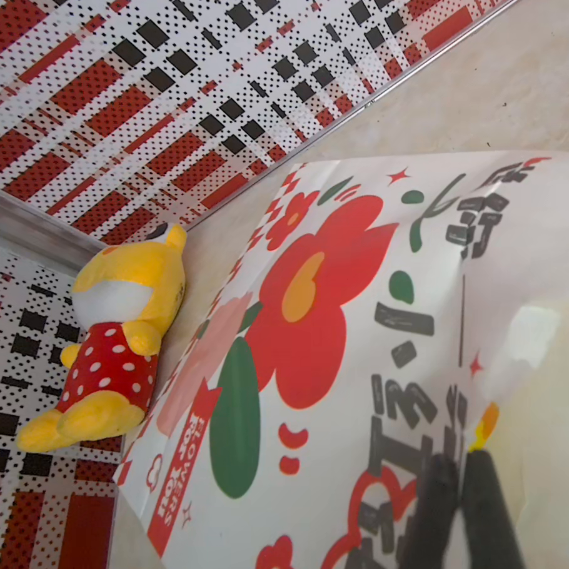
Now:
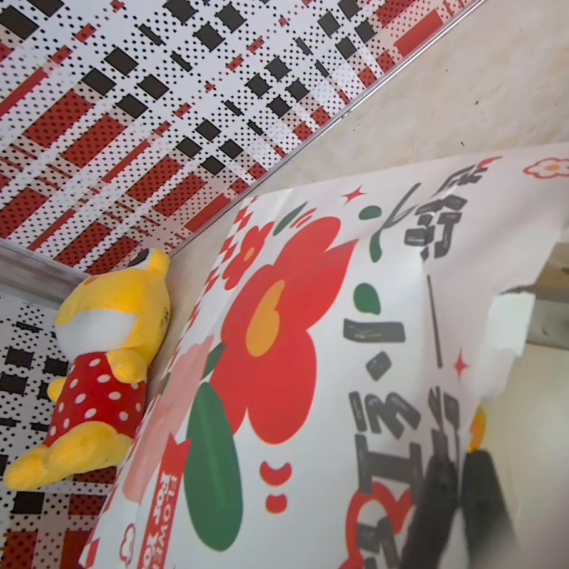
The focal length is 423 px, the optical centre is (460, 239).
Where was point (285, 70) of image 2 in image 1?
[313, 55]
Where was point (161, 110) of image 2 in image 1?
[187, 85]
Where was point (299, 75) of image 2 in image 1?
[326, 62]
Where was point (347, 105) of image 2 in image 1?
[371, 95]
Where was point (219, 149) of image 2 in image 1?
[241, 128]
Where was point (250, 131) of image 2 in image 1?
[273, 113]
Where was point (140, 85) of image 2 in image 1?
[169, 59]
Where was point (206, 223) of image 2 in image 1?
[222, 201]
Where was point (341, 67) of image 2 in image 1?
[368, 56]
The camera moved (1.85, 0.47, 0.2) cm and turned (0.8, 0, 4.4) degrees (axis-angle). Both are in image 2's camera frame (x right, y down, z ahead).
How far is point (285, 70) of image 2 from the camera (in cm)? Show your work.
Same point in image 1: (313, 55)
Lens distortion: small, but non-square pixels can throw off triangulation
Estimated depth ≈ 51.0 cm
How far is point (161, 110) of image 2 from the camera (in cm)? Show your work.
Same point in image 1: (187, 85)
Lens distortion: small, but non-square pixels can throw off triangulation
Estimated depth ≈ 47.1 cm
